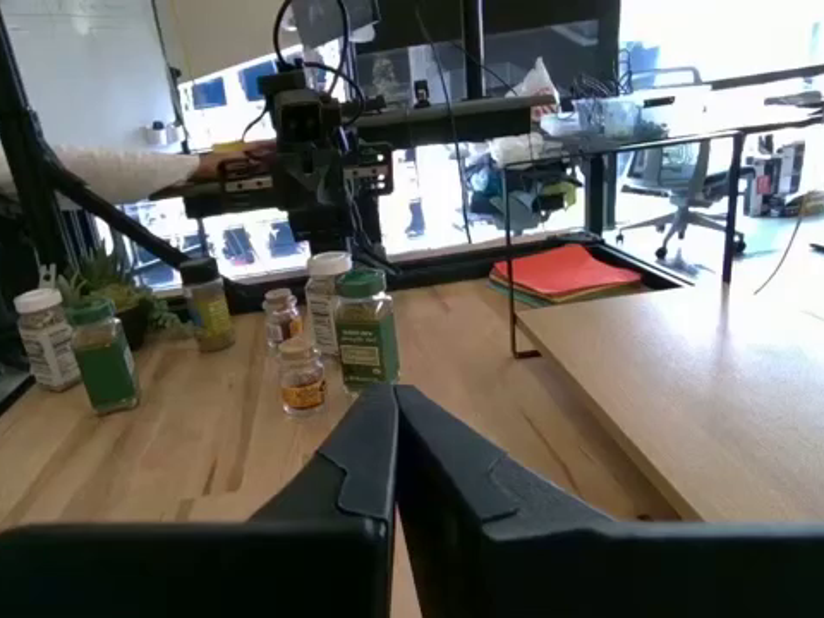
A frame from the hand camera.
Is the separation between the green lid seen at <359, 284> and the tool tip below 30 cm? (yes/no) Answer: no
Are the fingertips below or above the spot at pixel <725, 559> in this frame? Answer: above
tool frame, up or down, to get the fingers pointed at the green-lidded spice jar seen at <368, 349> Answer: down
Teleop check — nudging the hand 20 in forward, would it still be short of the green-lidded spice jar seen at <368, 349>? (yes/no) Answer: no
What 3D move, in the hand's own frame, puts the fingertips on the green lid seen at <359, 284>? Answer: right: 0.3 cm / down: 9.0 cm / forward: 37.1 cm
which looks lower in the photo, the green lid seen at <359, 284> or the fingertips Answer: the fingertips
